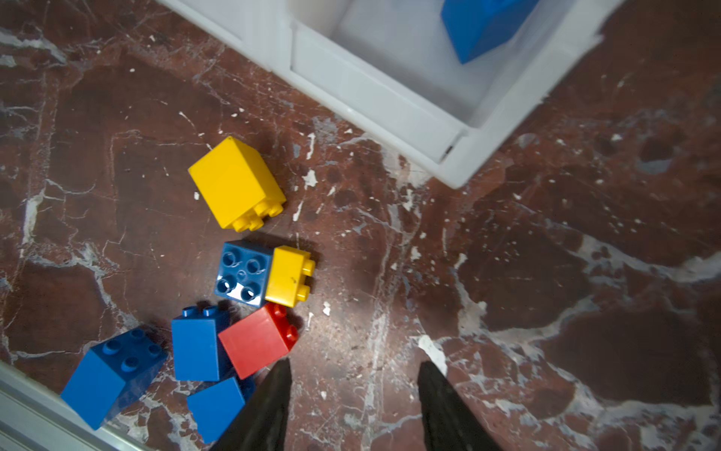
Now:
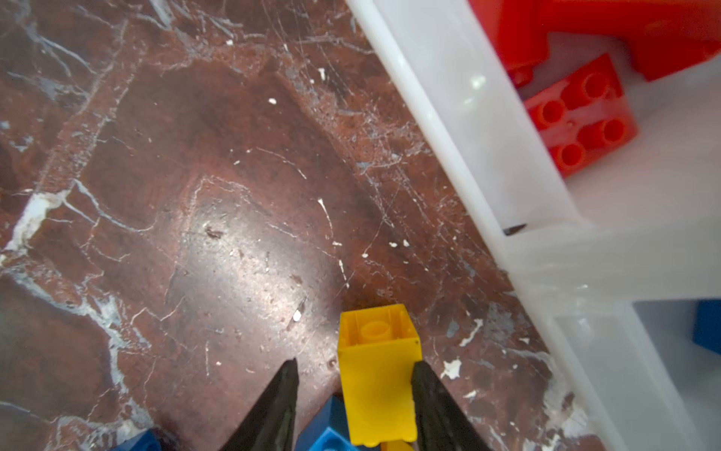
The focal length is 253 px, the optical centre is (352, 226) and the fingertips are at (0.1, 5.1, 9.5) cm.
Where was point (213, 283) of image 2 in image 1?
[139, 201]
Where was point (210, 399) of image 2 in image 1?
[166, 285]
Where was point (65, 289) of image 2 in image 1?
[60, 253]
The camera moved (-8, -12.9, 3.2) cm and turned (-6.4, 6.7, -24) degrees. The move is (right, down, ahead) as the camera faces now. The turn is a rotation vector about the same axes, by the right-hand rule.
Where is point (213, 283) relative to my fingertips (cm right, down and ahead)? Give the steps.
Same point in image 1: (139, 201)
Lens distortion: small
Without the rotation = (139, 201) rotated by (6.4, -6.7, 24) degrees = (114, 63)
Shift in y = 63 − 283 = -220 px
Pixels from centre = 63 − 226 = -163 px
Depth = (focal length × move down − pixels from centre × move ahead) / shift = (253 × (-12.9) − (-163) × 3.2) / (-220) = (-3263.7 − (-521.6)) / (-220) = -2742.1 / (-220) = 12.5 cm
Right of the camera = (x − centre x) × depth / focal length = (213 − 352) × 12.5 / 253 = -6.9 cm
Down from the camera = (y − centre y) × depth / focal length = (283 − 226) × 12.5 / 253 = 2.8 cm
From the fingertips = (right, down, depth) − fingertips = (-6.9, 2.8, 12.5) − (0.1, 5.1, 9.5) = (-7.0, -2.3, 3.0) cm
Between the fingers? no
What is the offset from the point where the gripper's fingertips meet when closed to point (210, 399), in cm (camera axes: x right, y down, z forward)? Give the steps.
Same point in image 1: (166, 285)
Lens distortion: small
Without the rotation = (166, 285) rotated by (6.4, -6.7, 24) degrees = (114, 166)
Shift in y = 166 − 399 = -233 px
Pixels from centre = 166 − 226 = -60 px
Depth = (focal length × move down − pixels from centre × move ahead) / shift = (253 × (-12.9) − (-60) × 3.2) / (-233) = (-3263.7 − (-192)) / (-233) = -3071.7 / (-233) = 13.2 cm
Right of the camera ≈ -7.4 cm
Down from the camera ≈ 8.4 cm
From the fingertips = (right, down, depth) − fingertips = (-7.4, 8.4, 13.2) − (0.1, 5.1, 9.5) = (-7.5, 3.3, 3.7) cm
Between the fingers? no
